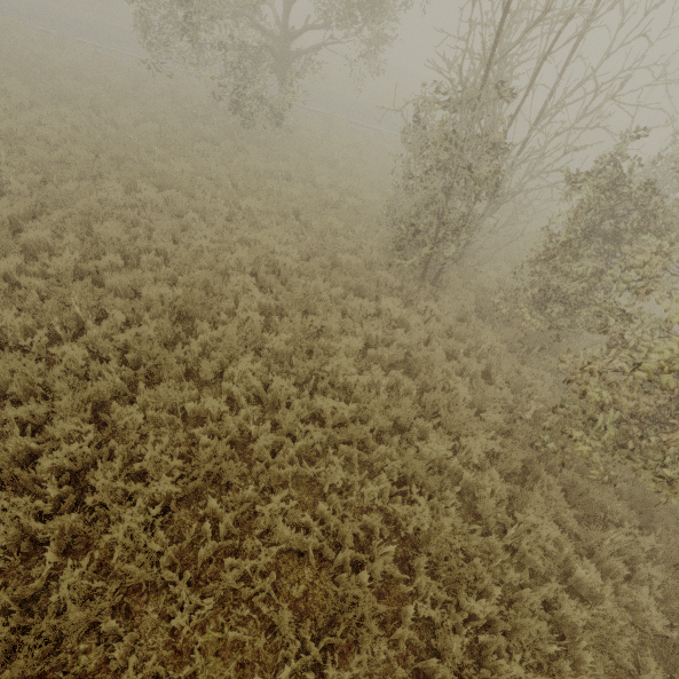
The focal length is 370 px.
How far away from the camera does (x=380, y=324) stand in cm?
771

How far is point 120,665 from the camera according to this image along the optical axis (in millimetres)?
3413

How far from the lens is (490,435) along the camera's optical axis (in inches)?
243

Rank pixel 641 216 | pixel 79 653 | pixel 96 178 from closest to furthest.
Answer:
1. pixel 79 653
2. pixel 641 216
3. pixel 96 178

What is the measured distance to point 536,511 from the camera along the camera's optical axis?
194 inches

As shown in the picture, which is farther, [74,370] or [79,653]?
[74,370]

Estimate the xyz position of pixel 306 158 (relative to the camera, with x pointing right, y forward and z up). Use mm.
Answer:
(-1305, 14622, 7112)

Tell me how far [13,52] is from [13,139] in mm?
8665

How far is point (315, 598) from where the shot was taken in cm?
417

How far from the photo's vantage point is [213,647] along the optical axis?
366cm

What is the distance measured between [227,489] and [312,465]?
4.02 feet

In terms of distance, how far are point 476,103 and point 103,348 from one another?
289 inches

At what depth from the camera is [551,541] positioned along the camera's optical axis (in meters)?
4.77

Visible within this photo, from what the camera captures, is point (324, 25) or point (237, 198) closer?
point (237, 198)

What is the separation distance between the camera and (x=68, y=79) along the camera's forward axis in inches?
540

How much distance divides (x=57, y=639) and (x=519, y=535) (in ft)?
18.2

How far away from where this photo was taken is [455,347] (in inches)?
310

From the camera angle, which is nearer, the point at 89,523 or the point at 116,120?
the point at 89,523

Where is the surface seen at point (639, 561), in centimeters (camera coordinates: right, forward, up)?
(440, 528, -326)

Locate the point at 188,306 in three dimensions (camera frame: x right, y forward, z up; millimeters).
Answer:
(-2747, 6683, 600)

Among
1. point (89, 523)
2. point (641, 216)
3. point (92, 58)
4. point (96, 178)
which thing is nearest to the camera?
point (89, 523)

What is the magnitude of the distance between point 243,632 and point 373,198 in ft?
39.3
